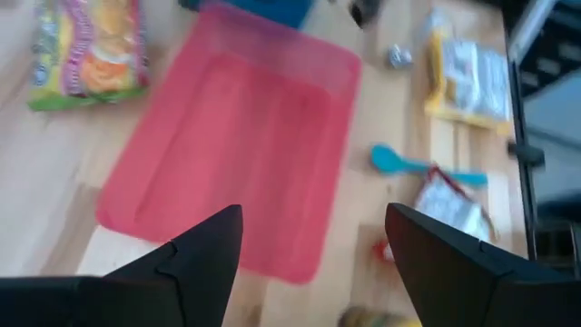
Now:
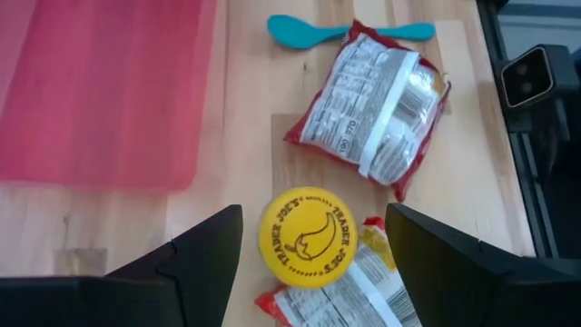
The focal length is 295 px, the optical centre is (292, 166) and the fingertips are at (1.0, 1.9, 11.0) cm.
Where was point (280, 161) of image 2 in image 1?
[361, 265]
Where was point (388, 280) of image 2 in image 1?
out of view
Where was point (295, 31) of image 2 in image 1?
[389, 160]
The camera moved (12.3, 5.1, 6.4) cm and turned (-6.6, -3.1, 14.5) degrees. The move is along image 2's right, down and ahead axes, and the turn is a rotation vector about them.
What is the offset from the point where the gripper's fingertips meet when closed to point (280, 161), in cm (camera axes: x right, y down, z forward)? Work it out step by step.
Same point in image 1: (361, 265)
Lens distortion: small
Corrected for the turn = (361, 265) rotated by (6.6, 3.1, -14.5) degrees = (394, 208)
Parallax in x = 394 - 280 = 114 px
Pixels from centre = 394 - 292 = 102 px
Depth = (focal length * move right - pixels from centre * move ahead) / parallax = (295 * 12.3 - 102 * 6.4) / 114 = (3628.5 - 652.8) / 114 = 2975.7 / 114 = 26.1 cm
Right of the camera = (x - centre x) * depth / focal length = (280 - 292) * 26.1 / 295 = -1.1 cm
Down from the camera = (y - centre y) * depth / focal length = (161 - 166) * 26.1 / 295 = -0.4 cm
Offset = (right, down, depth) - fingertips = (-1.1, -0.4, 26.1) - (1.0, 1.9, 11.0) = (-2.1, -2.3, 15.1) cm
Between the fingers? no
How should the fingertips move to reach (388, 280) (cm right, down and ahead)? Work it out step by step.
Same point in image 1: out of view, so can't triangulate
Depth by eye ~ 20.2 cm
Right of the camera = (x - centre x) * depth / focal length = (388 - 292) * 20.2 / 295 = 6.6 cm
Down from the camera = (y - centre y) * depth / focal length = (280 - 166) * 20.2 / 295 = 7.8 cm
Offset = (right, down, depth) - fingertips = (6.6, 7.8, 20.2) - (1.0, 1.9, 11.0) = (5.6, 5.9, 9.2) cm
Between the fingers? no
